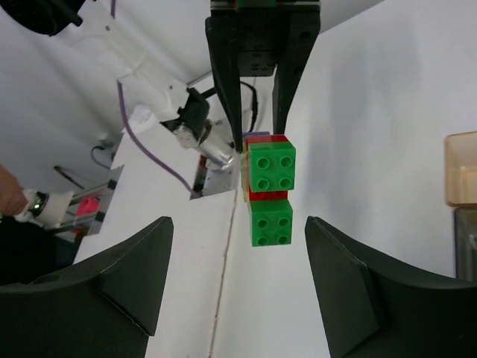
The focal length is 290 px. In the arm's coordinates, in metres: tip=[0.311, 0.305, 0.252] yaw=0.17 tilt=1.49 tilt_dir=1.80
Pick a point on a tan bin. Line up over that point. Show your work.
Tan bin: pixel (461, 168)
Where the gripper would land: (382, 311)
Error right in the image ≈ 0.129 m
Error up in the image ≈ 0.138 m
Image right, in the arm's axes = (cos(yaw), sin(yaw)) = (cos(0.17), sin(0.17)) = (0.986, 0.169)
Image up, in the arm's axes = (-sin(yaw), cos(yaw)) = (-0.169, 0.986)
Move = error right × image right + error up × image up = 0.129 × (0.986, 0.169) + 0.138 × (-0.169, 0.986) = (0.104, 0.158) m
New position = tip + move = (0.311, 0.305) + (0.104, 0.158) = (0.415, 0.463) m
Distance to move = √(0.104² + 0.158²) = 0.189 m
Already lined up (within 0.02 m)? 0.189 ≥ 0.02, so no
